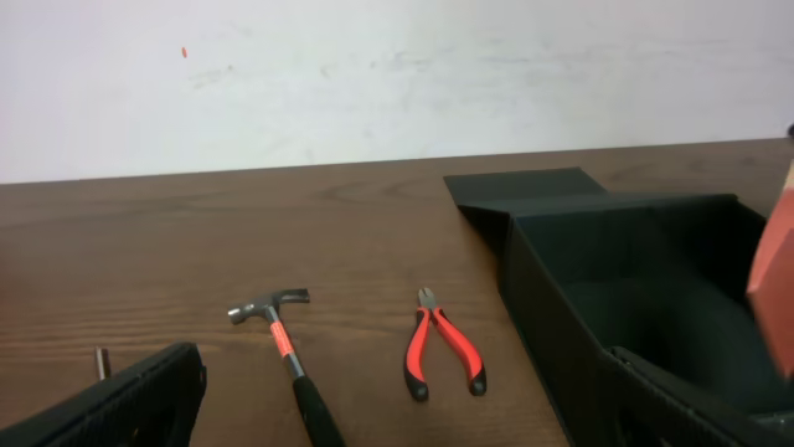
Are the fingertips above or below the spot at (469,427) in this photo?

The fingertips appear above the spot at (469,427) in the photo.

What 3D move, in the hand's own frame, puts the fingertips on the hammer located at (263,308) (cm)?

Measured from the fingertips in the end effector's frame, the hammer located at (263,308) lies 11.6 cm to the left, 14.2 cm down and 20.4 cm forward.

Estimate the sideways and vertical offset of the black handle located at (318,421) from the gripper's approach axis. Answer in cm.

The gripper should go 5.1 cm to the left and 15.0 cm down.

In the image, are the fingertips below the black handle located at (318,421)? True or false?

False.

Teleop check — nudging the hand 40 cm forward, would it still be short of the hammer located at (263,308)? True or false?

false

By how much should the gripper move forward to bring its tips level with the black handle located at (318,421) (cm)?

About 10.1 cm, forward only.

